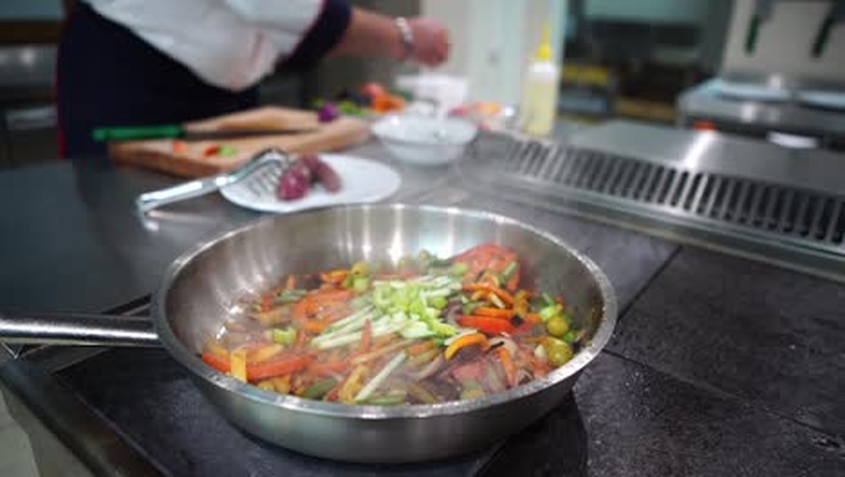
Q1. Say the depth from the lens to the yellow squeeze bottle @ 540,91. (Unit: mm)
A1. 1341 mm

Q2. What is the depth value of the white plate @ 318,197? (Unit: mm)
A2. 1007 mm

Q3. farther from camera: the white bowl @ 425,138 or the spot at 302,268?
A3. The white bowl @ 425,138

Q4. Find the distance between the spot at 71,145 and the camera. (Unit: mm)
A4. 1275 mm

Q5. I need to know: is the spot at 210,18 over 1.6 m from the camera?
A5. Nope

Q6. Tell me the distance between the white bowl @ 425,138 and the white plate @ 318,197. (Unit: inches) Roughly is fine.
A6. 10 in

